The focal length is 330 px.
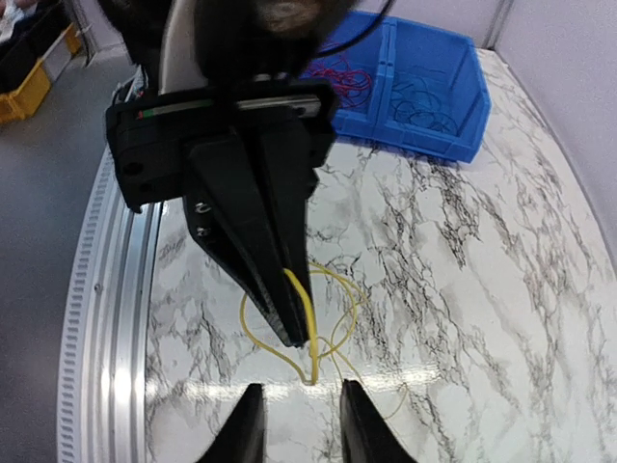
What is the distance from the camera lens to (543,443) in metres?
0.271

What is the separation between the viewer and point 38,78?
52.2 centimetres

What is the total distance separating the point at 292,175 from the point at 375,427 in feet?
0.289

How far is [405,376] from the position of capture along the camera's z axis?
0.323 meters

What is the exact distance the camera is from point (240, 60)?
84 mm

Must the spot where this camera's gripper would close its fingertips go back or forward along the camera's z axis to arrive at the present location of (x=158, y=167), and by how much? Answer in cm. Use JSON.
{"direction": "forward", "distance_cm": 2.2}

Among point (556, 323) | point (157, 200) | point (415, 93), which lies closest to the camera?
point (157, 200)

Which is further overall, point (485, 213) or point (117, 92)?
point (117, 92)

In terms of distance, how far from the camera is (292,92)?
0.442 ft

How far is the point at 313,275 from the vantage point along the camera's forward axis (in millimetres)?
379

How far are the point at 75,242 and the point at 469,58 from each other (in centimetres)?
66.8

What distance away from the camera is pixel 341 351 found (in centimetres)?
33.7

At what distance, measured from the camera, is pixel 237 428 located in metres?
0.072

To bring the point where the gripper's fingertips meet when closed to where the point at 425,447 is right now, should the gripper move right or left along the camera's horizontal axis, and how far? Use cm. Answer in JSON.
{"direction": "right", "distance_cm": 13.1}

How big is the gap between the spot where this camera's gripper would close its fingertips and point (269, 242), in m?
0.053

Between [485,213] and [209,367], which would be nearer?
[209,367]

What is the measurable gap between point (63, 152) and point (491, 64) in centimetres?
91.4

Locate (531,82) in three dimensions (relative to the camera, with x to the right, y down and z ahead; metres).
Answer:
(0.522, -0.331, 0.575)

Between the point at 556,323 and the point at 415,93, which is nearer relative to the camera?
the point at 556,323

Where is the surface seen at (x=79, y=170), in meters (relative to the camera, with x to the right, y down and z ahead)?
(-0.362, -0.097, 0.458)

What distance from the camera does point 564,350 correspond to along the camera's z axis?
0.325 m

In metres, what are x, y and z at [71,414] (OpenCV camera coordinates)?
(-0.272, 0.220, 0.288)

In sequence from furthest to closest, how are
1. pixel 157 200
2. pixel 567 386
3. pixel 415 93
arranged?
pixel 415 93 > pixel 567 386 > pixel 157 200

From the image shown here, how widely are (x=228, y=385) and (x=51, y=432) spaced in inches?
9.72

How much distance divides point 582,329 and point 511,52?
65.1 cm

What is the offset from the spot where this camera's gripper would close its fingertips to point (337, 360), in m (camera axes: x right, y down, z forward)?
(0.038, 0.087, 0.239)

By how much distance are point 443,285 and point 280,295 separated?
0.320 metres
